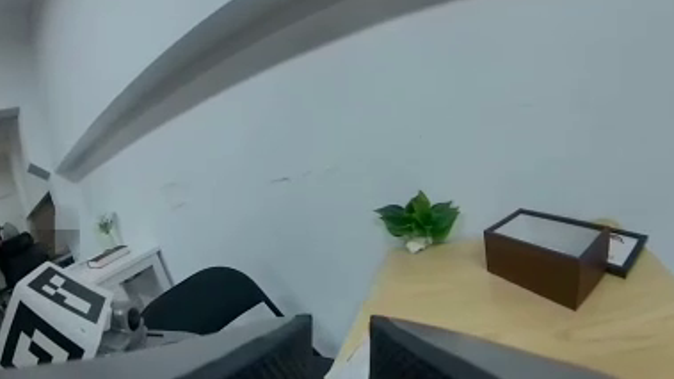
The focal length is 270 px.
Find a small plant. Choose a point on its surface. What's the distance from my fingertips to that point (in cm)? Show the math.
Where the fingertips would meet: pixel (320, 312), depth ≈ 10.7 cm
Small plant: pixel (424, 223), depth ≈ 67.4 cm
Ahead = object depth − fingertip depth = 67.4 − 10.7 = 56.7 cm
Right of the fingertips ≈ 23.2 cm
Down from the fingertips ≈ 4.4 cm
Straight-line distance = √(ahead² + right² + down²) = √(56.7² + 23.2² + 4.4²) = 61.4 cm
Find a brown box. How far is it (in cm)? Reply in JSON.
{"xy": [561, 264], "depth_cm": 34.9}
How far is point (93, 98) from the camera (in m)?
1.035
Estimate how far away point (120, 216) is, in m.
1.502
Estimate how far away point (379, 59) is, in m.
0.653
